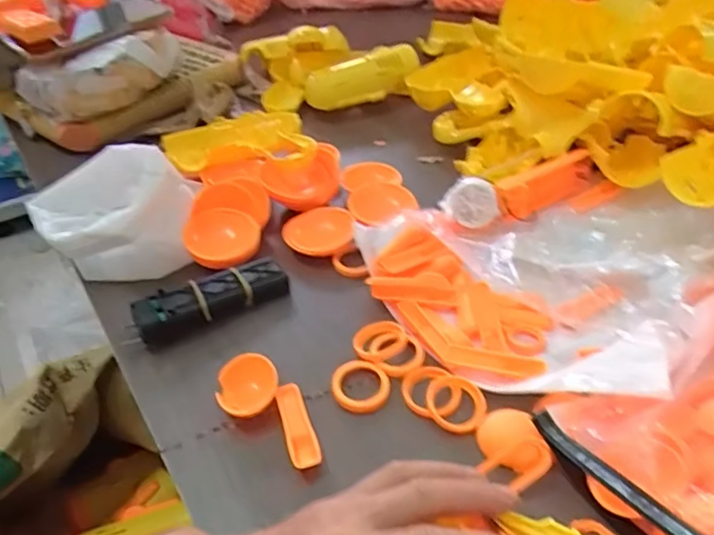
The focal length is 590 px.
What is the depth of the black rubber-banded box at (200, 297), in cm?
42.2
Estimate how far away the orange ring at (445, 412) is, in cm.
35.4
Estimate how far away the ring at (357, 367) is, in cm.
36.7
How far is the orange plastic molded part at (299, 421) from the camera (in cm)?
34.7
